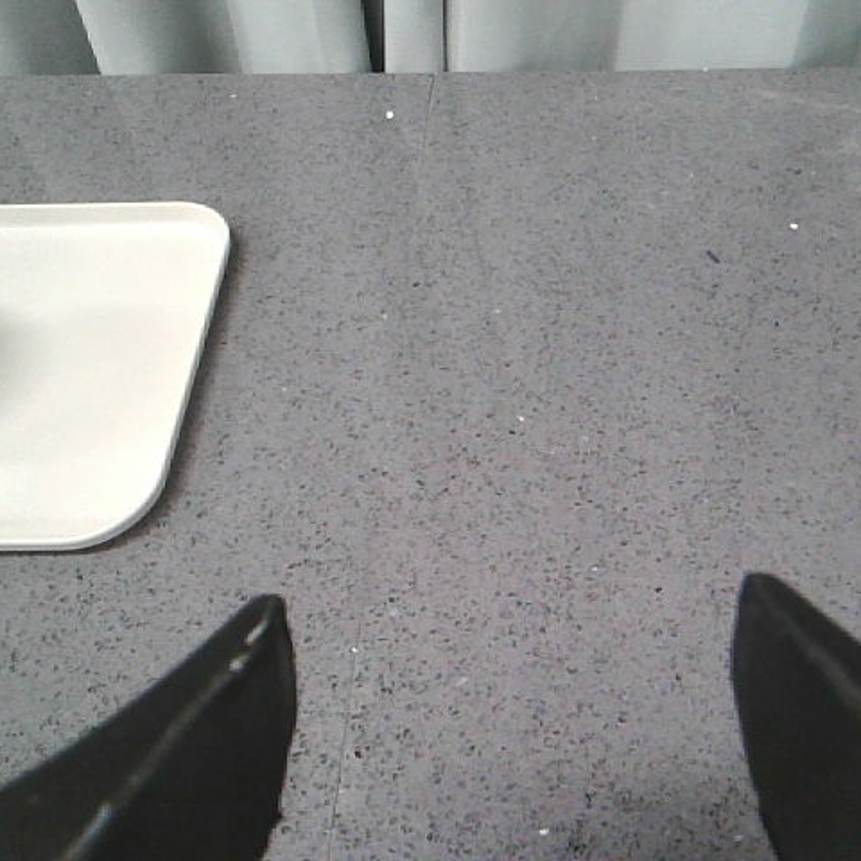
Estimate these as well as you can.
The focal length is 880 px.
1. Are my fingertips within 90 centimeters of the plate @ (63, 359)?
yes
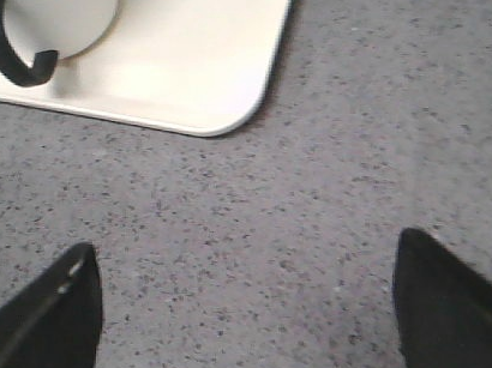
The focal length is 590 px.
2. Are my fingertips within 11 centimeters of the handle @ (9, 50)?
no
